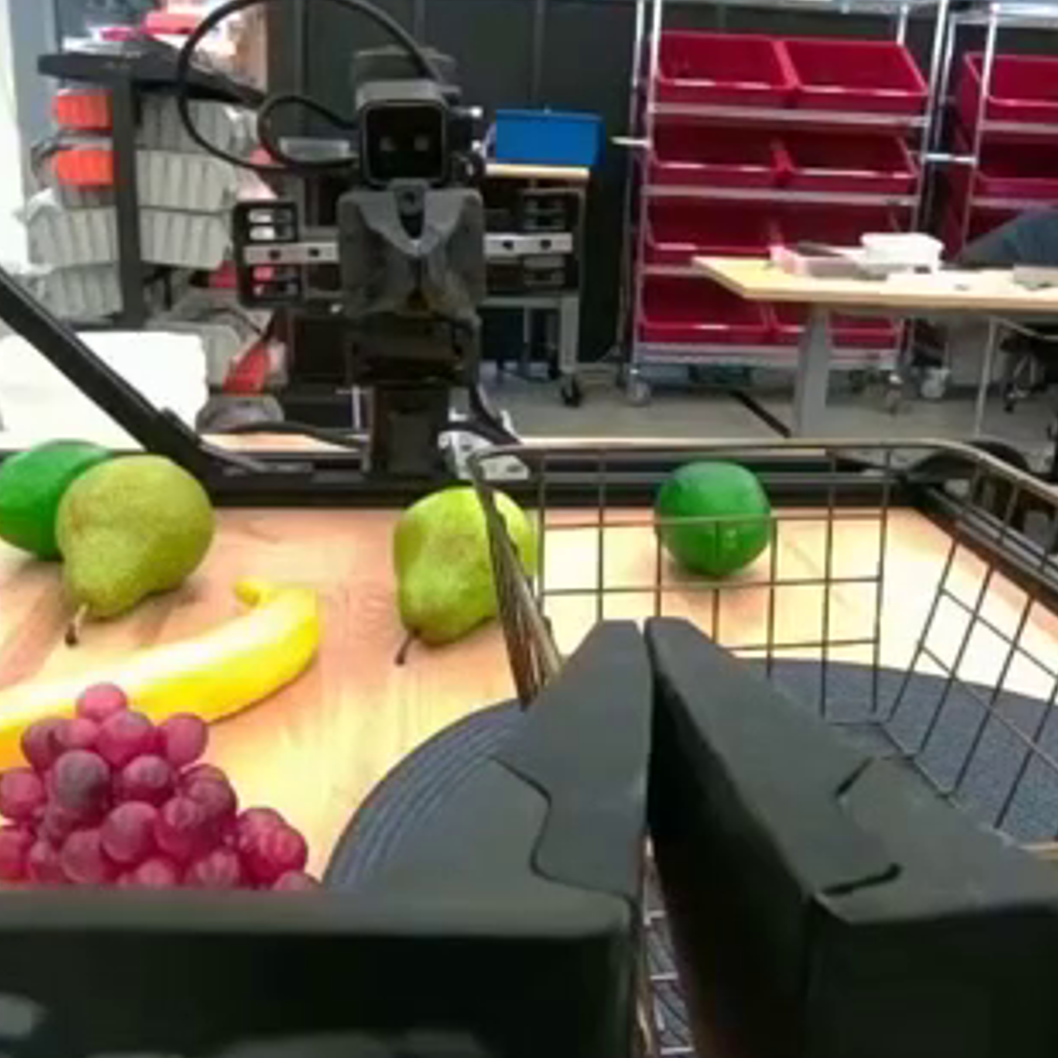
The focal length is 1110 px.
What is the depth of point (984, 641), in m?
0.584
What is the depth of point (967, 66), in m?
4.618
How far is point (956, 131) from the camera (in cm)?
462.5
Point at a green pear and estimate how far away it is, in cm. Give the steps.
Location: (131, 505)
Opposite edges: (68, 559), (202, 491)
Size in pixels = √((202 - 68)² + (559 - 491)²) = 150 px
True size ≈ 7.5 cm
Distance from the camera = focal length · true size / size in pixels = 1110 · 7.5 / 150 = 55.5 cm
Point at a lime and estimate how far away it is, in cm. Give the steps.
Location: (25, 484)
Opposite edges: (8, 542), (62, 439)
Size in pixels = √((62 - 8)² + (542 - 439)²) = 116 px
True size ≈ 6.6 cm
Distance from the camera = focal length · true size / size in pixels = 1110 · 6.6 / 116 = 63.2 cm
